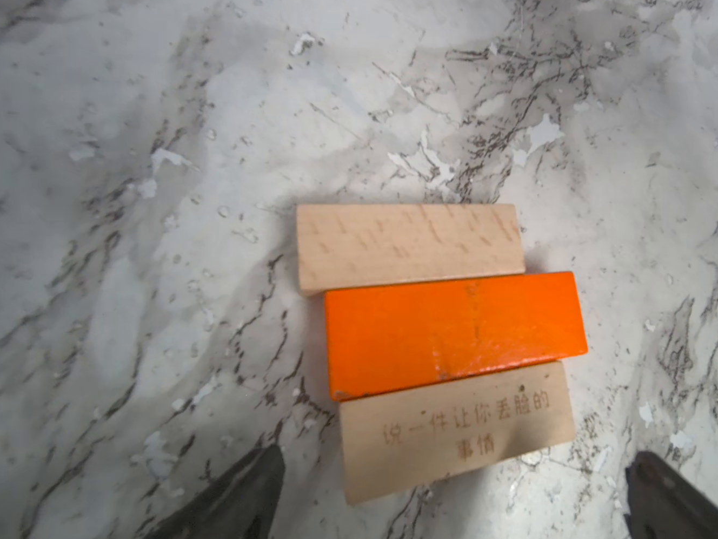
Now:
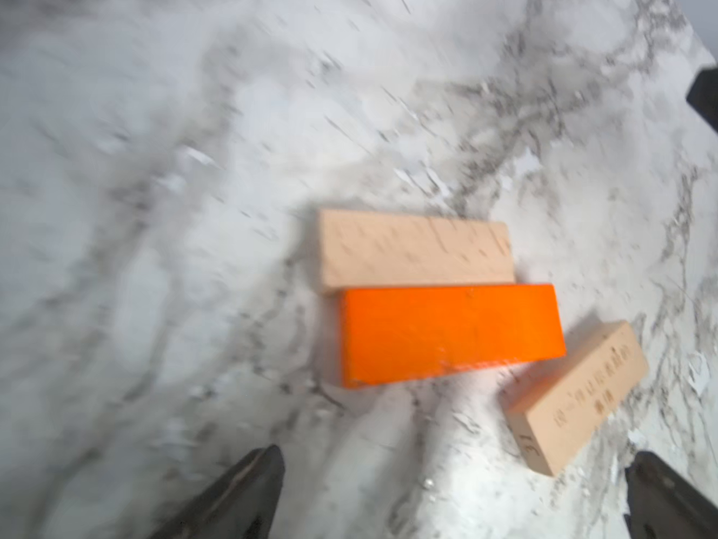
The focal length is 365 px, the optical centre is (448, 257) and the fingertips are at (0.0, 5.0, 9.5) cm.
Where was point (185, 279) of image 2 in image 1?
[162, 288]
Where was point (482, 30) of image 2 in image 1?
out of view
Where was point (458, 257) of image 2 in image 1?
[456, 247]
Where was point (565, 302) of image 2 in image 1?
[591, 290]
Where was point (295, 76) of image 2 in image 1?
[273, 59]
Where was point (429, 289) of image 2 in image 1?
[420, 286]
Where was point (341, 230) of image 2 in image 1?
[319, 226]
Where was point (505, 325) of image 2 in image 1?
[512, 322]
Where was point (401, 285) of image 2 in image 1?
[387, 283]
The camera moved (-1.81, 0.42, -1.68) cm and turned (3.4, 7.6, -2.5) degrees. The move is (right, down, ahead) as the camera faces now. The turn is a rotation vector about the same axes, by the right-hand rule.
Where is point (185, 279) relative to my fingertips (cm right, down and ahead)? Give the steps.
Match in image 1: (162, 288)
Lens distortion: small
Corrected for the turn = (162, 288) rotated by (-3.4, -7.6, 2.5) degrees = (70, 300)
Disparity in x = 70 - 185 = -115 px
Pixels from centre = 70 - 448 = -378 px
Depth = (focal length · move right - pixels from centre · move ahead) / disparity = (365 · (-1.81) - (-378) · (-1.68)) / (-115) = (-660.65 - 635.04) / (-115) = -1295.69 / (-115) = 11.3 cm
Right of the camera = (x - centre x) · depth / focal length = (185 - 448) · 11.3 / 365 = -8.1 cm
Down from the camera = (y - centre y) · depth / focal length = (279 - 257) · 11.3 / 365 = 0.7 cm
Offset = (right, down, depth) - fingertips = (-8.1, 0.7, 11.3) - (0.0, 5.0, 9.5) = (-8.1, -4.3, 1.8) cm
Would the fingertips close on that exact spot? no
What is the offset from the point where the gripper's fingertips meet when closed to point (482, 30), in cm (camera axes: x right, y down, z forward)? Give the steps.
Match in image 1: out of view, so can't triangulate
Estimated depth ≈ 20.8 cm
Right of the camera ≈ 1.9 cm
Down from the camera ≈ -12.1 cm
Offset = (right, down, depth) - fingertips = (1.9, -12.1, 20.8) - (0.0, 5.0, 9.5) = (1.9, -17.1, 11.3) cm
Would the fingertips close on that exact spot? no
